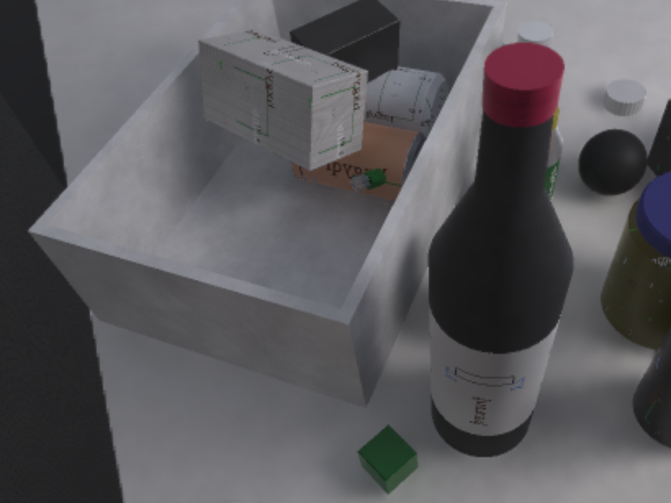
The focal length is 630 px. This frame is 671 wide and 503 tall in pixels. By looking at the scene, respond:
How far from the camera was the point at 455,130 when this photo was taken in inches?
21.17

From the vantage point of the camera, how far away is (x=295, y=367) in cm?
48.0

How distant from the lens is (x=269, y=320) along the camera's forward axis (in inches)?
17.14

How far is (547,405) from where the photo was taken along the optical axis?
0.47 m

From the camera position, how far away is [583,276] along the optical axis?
537 millimetres

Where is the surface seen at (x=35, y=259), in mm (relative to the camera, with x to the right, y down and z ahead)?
(-526, 17, 1148)

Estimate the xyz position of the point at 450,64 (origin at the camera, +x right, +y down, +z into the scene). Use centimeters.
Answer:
(12.1, -19.3, 66.7)

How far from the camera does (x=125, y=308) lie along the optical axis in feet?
1.74

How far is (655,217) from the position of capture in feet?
1.37

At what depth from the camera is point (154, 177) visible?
59.0cm

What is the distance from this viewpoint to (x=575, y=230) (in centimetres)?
57.1
